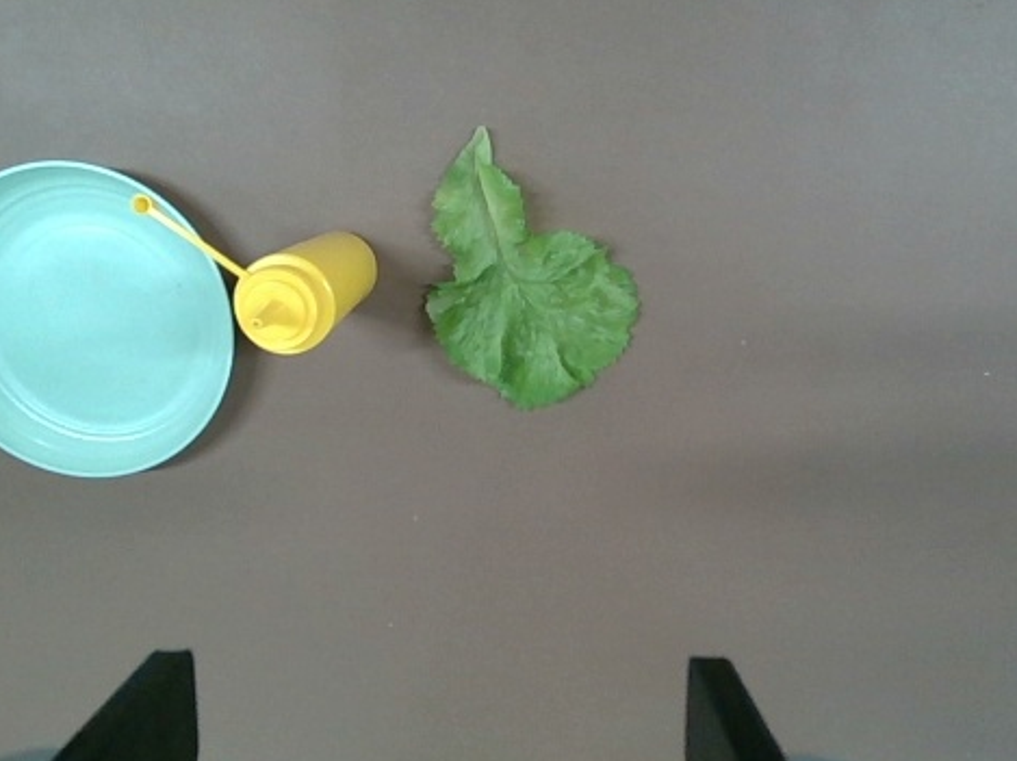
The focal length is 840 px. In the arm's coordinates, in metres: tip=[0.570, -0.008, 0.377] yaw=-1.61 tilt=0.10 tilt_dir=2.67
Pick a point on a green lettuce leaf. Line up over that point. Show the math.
Green lettuce leaf: pixel (534, 313)
Where the gripper would land: (505, 346)
Offset right in the image ~ 0.018 m
Offset up in the image ~ 0.020 m
Image right, in the arm's axes = (cos(yaw), sin(yaw)) = (cos(-1.61), sin(-1.61)) = (-0.039, -0.999)
Image up, in the arm's axes = (-sin(yaw), cos(yaw)) = (0.999, -0.039)
Move = offset right * image right + offset up * image up = 0.018 * (-0.039, -0.999) + 0.020 * (0.999, -0.039) = (0.019, -0.019) m
Target = tip + move = (0.570, -0.008) + (0.019, -0.019) = (0.589, -0.027) m
Length of the move = sqrt(0.019**2 + (-0.019)**2) = 0.027 m
Lined up before moving (within 0.02 m)? 0.027 >= 0.02, so no
